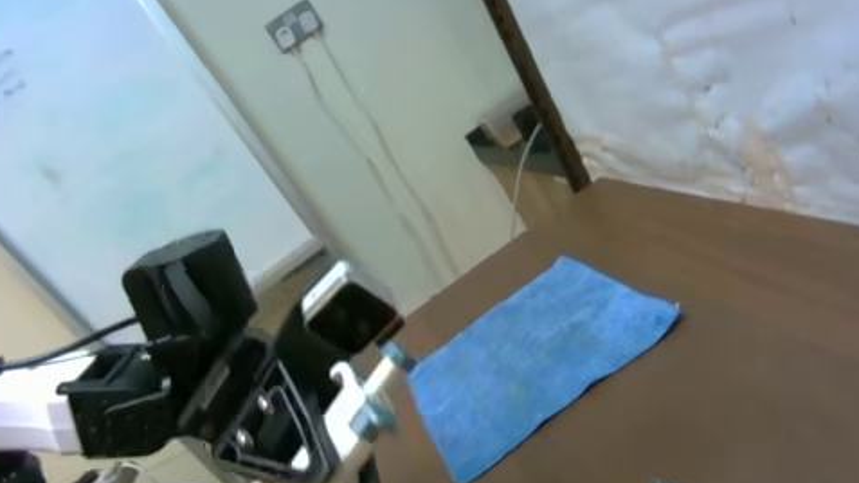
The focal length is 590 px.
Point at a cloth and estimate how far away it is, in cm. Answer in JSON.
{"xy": [573, 327], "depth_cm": 74.3}
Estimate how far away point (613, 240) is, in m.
0.87
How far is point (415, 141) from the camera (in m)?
1.67
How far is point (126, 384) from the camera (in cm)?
39.2
